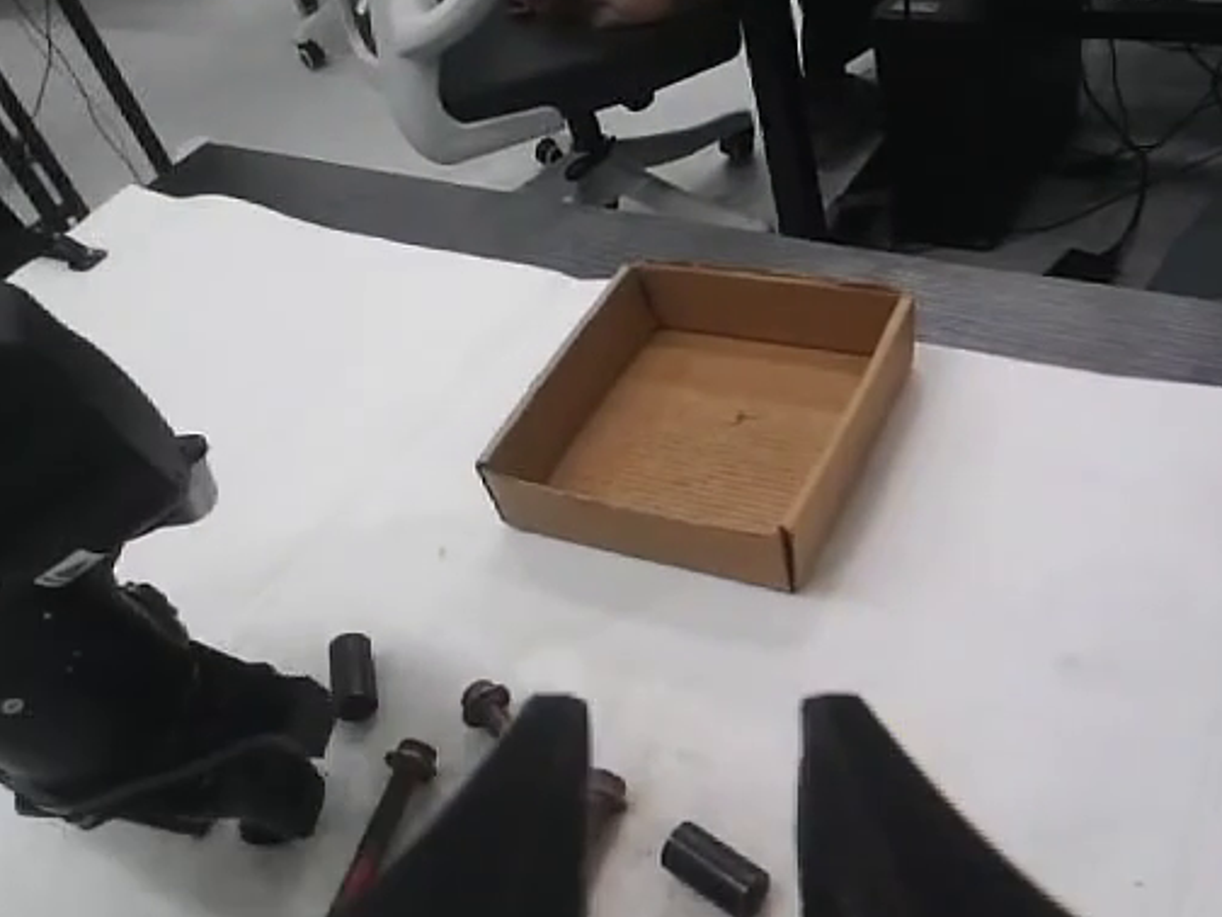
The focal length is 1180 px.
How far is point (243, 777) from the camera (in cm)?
39.9
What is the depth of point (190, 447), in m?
0.42
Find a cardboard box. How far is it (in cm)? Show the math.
Location: (697, 433)
Opposite edges: (545, 372), (869, 447)
Size in the image = √((869 − 545)² + (447 − 372)²) = 333 px
Physical size ≈ 16.0 cm
Depth = focal length × physical size / size in the image = 1180 × 16.0 / 333 = 56.7 cm
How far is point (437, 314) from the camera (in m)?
0.69
